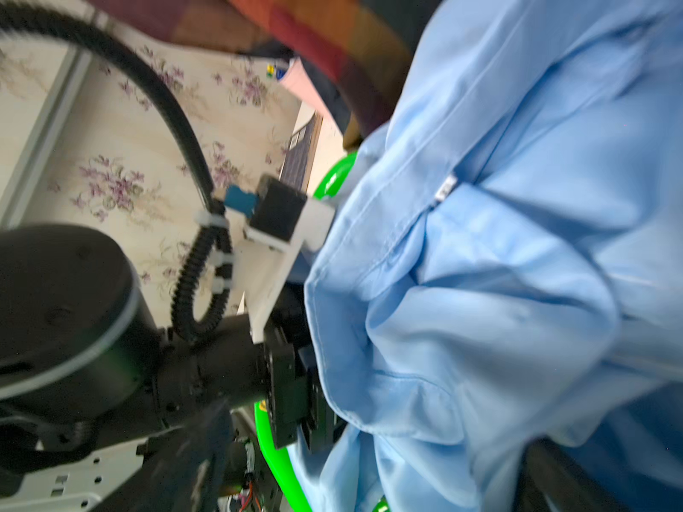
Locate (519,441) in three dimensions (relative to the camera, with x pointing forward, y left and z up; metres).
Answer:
(0.073, -0.047, -0.046)

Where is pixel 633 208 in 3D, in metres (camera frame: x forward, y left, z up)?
(0.073, -0.079, 0.012)

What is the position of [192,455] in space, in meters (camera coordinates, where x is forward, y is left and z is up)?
(0.077, 0.038, -0.048)

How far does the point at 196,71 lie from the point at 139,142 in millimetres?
193

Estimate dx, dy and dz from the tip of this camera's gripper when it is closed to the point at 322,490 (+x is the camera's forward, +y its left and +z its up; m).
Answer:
(0.071, 0.017, -0.075)

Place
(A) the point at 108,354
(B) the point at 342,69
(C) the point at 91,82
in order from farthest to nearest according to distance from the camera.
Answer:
1. (C) the point at 91,82
2. (B) the point at 342,69
3. (A) the point at 108,354

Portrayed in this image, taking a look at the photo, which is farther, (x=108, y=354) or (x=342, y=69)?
(x=342, y=69)

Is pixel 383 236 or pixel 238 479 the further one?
pixel 238 479

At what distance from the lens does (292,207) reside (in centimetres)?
13.5

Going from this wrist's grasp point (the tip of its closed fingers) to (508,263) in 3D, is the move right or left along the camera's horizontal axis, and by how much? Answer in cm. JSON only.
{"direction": "right", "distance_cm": 4.8}

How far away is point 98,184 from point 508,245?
28.52 inches

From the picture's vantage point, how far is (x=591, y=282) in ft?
0.244

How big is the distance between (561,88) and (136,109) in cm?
74.0

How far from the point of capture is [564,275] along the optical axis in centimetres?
7.9

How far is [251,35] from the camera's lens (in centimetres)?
20.3

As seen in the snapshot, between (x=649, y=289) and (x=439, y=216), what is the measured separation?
0.207ft

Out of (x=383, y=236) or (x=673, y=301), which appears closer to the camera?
(x=673, y=301)

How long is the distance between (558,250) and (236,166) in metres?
0.741

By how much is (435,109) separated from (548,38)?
0.121 ft

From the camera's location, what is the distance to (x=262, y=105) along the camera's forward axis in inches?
29.27

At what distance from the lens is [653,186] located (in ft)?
0.236

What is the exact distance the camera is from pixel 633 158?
7.5 centimetres

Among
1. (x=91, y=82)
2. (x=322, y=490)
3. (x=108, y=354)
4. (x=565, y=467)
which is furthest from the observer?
(x=91, y=82)

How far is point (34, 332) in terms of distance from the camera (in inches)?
4.01

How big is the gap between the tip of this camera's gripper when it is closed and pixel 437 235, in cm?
6.9

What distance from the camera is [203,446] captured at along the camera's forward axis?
0.082 m

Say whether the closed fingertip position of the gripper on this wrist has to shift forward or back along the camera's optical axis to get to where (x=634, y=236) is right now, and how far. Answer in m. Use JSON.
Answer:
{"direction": "back", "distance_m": 0.023}
